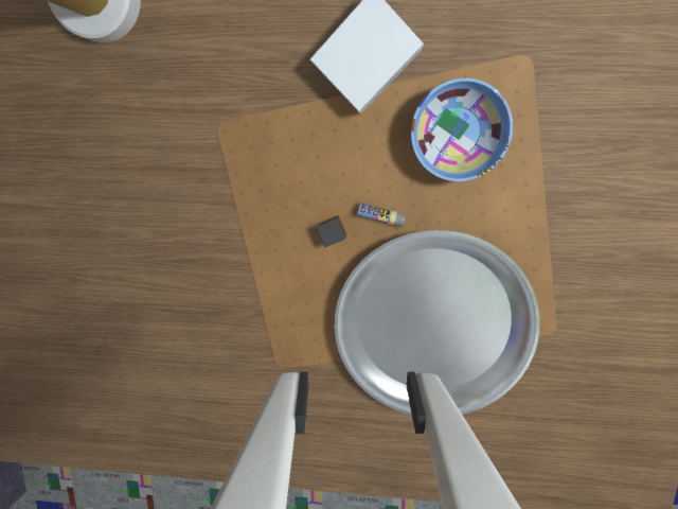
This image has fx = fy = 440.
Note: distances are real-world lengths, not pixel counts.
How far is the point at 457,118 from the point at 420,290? about 183 mm
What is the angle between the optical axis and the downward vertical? about 16°
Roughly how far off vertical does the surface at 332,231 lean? about 90°
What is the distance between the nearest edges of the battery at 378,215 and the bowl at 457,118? about 56 mm
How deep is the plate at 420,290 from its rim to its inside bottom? about 19 mm
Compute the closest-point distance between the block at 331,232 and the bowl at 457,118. about 103 mm
